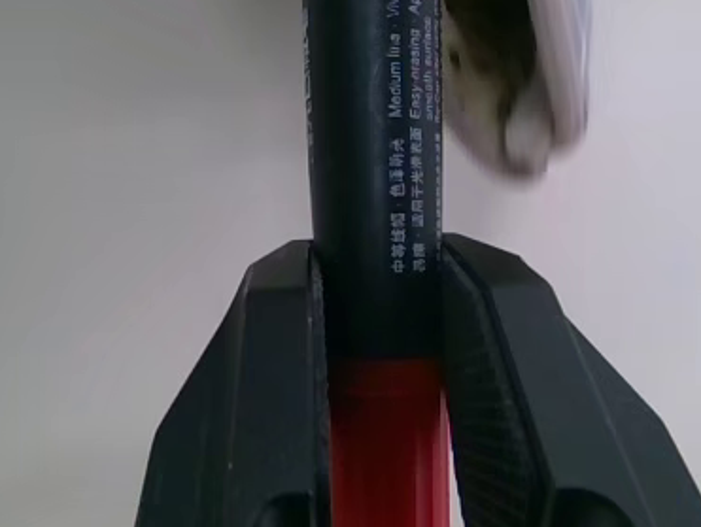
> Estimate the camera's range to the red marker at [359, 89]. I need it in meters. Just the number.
0.087
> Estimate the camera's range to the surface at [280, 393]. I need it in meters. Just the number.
0.066
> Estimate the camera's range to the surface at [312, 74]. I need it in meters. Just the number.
0.091
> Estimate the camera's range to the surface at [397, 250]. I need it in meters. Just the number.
0.090
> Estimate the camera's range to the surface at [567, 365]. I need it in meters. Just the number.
0.070
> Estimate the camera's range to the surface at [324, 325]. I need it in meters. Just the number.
0.091
